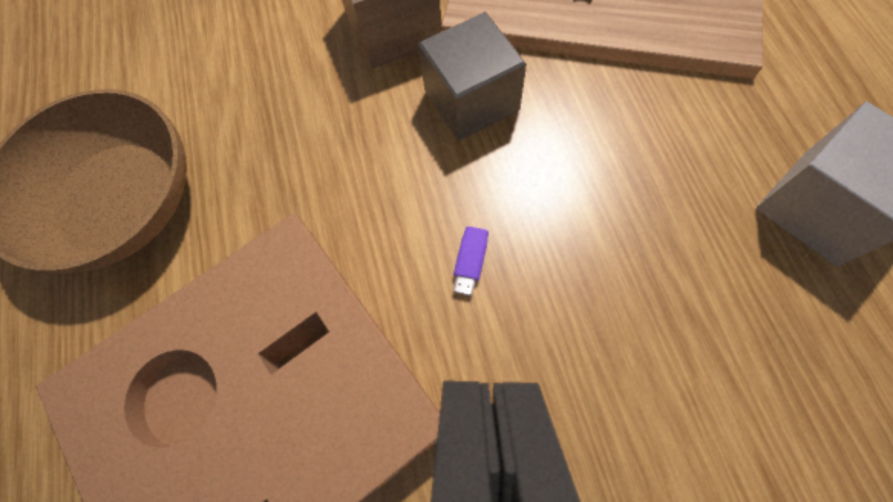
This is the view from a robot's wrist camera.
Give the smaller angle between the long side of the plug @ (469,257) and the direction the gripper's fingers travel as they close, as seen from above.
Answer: 78°.
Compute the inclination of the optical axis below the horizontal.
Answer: 70°.
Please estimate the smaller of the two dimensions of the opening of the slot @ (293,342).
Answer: 1.0 centimeters.
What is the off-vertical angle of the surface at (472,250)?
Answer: 89°.
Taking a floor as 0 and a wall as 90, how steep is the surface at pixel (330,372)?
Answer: 0°.
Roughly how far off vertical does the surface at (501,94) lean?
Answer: 0°.
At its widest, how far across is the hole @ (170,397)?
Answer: 3.4 centimeters.
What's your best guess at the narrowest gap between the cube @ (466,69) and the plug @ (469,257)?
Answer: 4.5 centimeters.
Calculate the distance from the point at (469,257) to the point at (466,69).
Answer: 8.0 centimeters.
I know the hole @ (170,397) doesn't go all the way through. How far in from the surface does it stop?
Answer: 1.2 centimeters.
